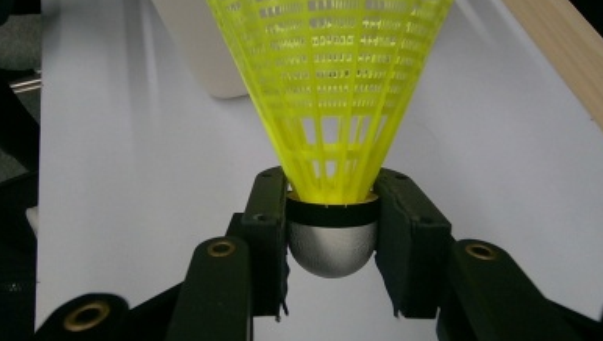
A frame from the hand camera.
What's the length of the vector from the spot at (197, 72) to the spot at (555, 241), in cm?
About 32.5 centimetres, straight-line.
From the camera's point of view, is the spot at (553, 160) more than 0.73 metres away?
no
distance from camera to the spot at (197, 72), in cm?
29.0 centimetres.
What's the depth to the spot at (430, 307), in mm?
Approximately 76 millimetres.
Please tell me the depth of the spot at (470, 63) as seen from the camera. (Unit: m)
The depth is 0.347 metres.
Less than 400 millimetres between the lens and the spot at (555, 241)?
yes
